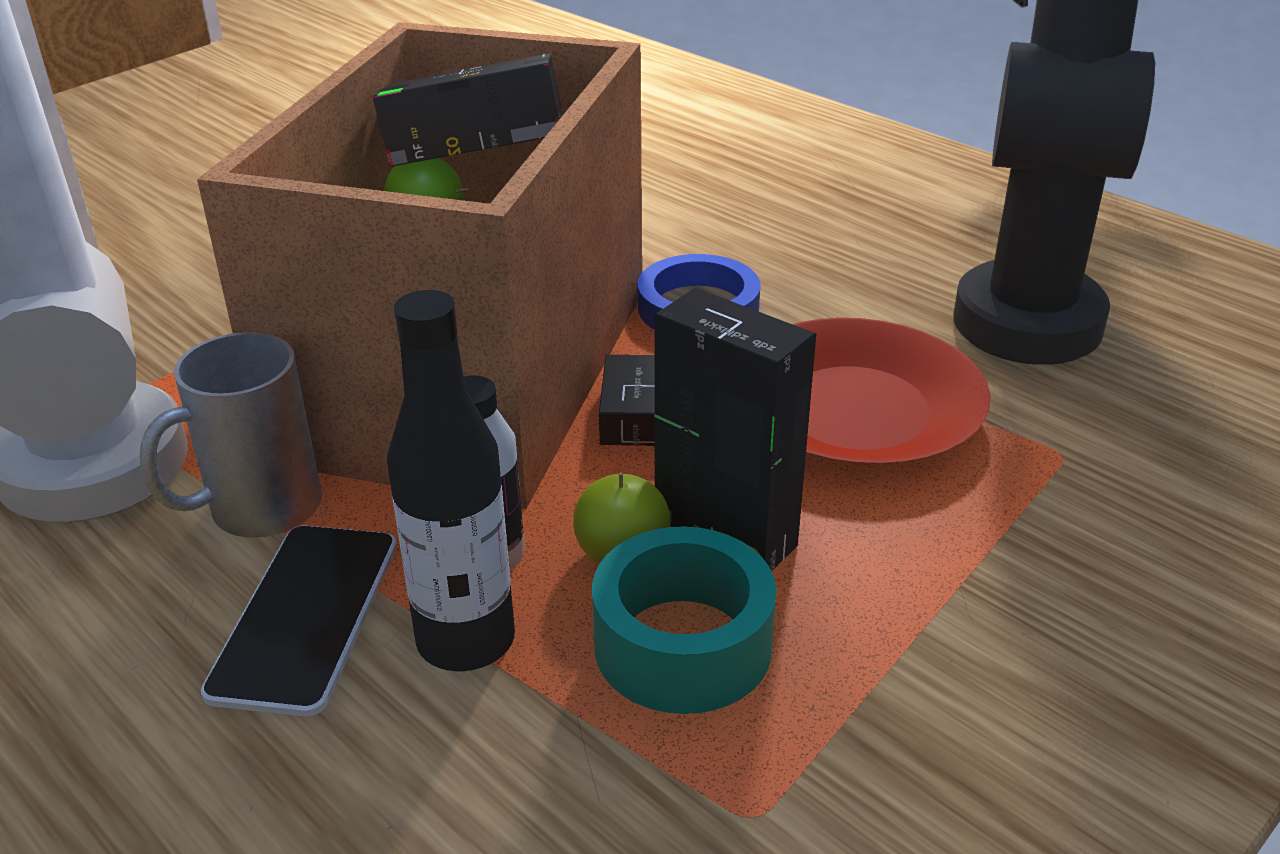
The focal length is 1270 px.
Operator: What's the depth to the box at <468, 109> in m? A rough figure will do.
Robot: ~0.90 m.
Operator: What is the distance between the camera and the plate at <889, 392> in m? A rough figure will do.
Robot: ~0.97 m.
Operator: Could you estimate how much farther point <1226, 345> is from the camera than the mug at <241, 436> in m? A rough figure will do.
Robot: ~0.23 m.
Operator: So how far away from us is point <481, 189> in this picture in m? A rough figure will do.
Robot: ~1.06 m.
